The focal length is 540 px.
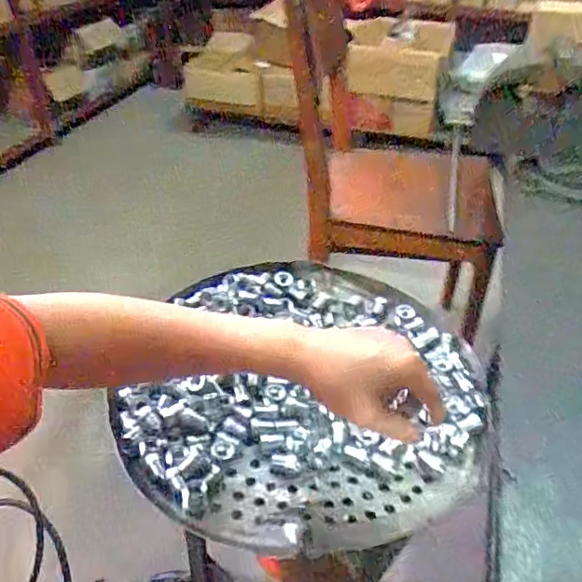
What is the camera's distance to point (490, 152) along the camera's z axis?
2.909ft

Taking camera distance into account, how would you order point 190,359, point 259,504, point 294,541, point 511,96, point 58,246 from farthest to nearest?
point 511,96
point 58,246
point 259,504
point 294,541
point 190,359

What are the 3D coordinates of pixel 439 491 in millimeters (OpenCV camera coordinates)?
(137, 185, 493)

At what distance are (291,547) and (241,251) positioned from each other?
0.383 m

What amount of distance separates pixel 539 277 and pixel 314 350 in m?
0.704

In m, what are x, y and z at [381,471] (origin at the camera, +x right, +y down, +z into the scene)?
(0.085, 0.169, 0.502)

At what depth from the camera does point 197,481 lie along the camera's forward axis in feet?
1.508

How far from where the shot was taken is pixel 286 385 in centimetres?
57.4

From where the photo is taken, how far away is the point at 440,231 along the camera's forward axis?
3.223ft

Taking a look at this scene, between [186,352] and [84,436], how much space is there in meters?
0.641

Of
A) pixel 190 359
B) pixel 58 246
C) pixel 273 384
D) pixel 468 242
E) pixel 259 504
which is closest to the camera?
pixel 190 359

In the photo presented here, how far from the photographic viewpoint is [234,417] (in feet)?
1.742

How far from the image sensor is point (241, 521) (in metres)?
0.447

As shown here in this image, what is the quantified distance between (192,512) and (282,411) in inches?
5.36

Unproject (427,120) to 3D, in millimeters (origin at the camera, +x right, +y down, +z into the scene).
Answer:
(227, -283, 888)

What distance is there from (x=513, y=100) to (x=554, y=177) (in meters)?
0.144

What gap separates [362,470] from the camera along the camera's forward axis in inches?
19.89

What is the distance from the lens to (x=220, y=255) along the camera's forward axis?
71.3 cm

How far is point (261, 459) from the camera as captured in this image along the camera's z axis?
0.506m

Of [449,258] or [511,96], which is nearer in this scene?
[511,96]

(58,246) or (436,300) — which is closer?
(58,246)

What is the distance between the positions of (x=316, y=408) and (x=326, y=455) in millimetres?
53

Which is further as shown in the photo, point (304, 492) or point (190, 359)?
point (304, 492)
